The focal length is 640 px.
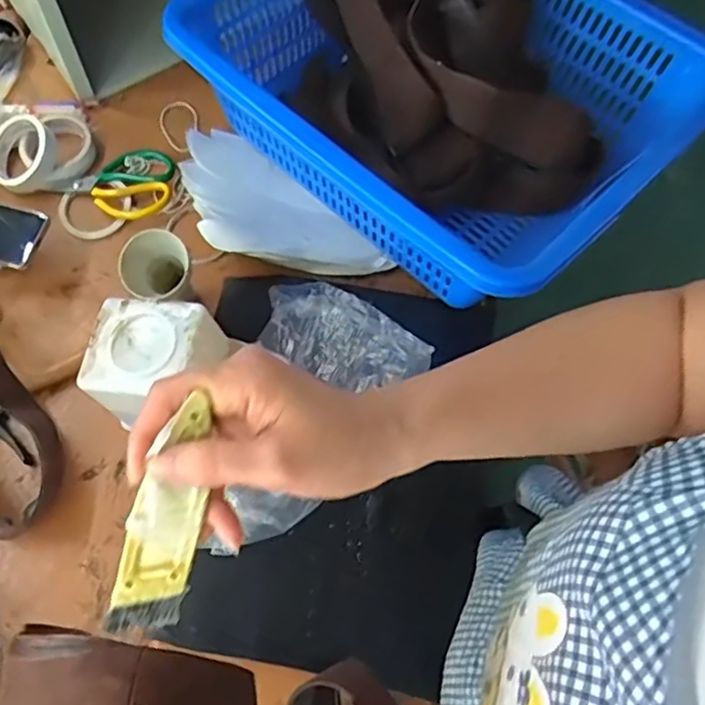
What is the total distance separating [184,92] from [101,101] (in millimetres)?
115

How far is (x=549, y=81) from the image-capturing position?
792 mm

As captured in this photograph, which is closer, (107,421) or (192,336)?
(192,336)

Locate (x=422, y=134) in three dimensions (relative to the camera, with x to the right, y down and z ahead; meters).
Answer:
(0.073, -0.241, 0.728)

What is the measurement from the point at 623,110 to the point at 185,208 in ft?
1.689

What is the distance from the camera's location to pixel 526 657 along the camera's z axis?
12.22 inches

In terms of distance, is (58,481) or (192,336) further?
(58,481)

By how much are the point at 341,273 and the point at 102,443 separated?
1.101 ft

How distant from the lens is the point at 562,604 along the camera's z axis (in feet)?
0.932

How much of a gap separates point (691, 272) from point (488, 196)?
1377 millimetres

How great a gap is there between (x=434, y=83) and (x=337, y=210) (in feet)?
0.540

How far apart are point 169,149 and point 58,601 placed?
56.6 centimetres

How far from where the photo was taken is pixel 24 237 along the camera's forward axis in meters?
0.693

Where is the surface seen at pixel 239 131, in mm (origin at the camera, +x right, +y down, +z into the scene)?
(-144, -276, 789)

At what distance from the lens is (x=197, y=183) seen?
0.754m

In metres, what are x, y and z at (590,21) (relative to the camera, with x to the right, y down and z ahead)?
(0.251, -0.356, 0.734)

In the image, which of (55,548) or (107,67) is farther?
(107,67)

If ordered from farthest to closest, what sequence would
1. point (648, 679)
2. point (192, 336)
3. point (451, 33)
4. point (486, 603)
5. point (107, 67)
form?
point (107, 67) → point (451, 33) → point (192, 336) → point (486, 603) → point (648, 679)

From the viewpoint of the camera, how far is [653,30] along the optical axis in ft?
2.285

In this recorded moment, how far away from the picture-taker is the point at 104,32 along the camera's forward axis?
1.226 metres

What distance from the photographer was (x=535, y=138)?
2.241ft

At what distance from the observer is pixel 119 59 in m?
1.290

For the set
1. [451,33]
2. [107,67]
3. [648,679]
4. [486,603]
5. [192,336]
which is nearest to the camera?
[648,679]
